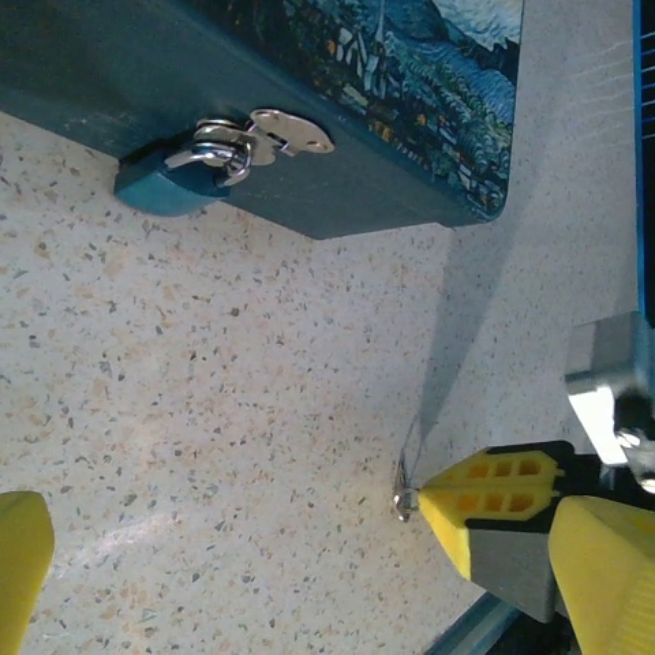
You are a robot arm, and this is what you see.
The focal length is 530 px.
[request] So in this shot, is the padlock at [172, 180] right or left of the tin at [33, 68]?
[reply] right
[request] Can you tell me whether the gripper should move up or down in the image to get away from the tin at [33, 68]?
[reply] down
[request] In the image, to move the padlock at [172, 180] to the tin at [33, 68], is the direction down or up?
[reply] up
